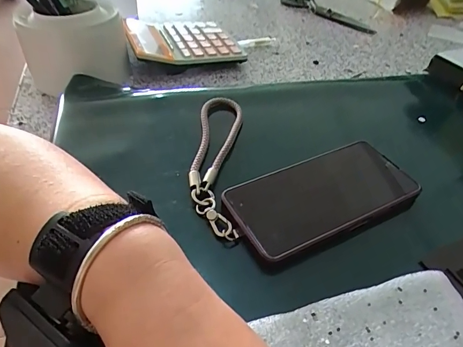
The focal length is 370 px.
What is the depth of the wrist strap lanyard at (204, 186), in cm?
35.1
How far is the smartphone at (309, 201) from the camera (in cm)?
31.7
